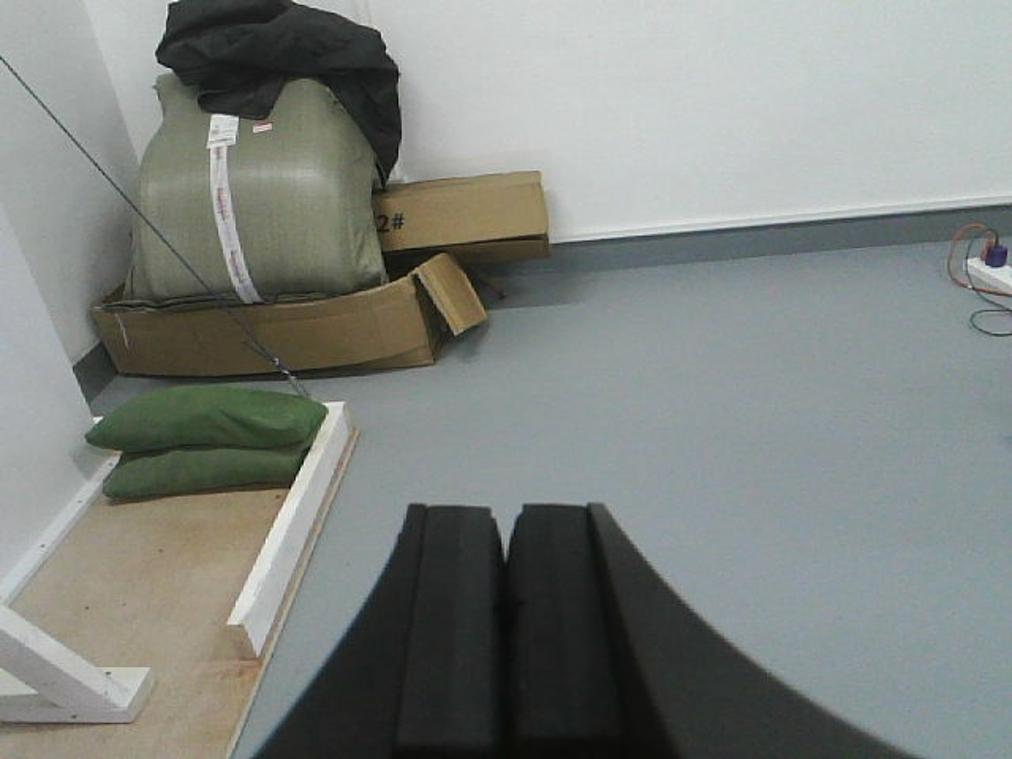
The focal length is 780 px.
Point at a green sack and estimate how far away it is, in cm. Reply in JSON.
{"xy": [187, 415], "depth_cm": 161.4}
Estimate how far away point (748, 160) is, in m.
2.306
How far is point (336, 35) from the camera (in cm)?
201.2
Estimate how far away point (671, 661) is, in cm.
9.1
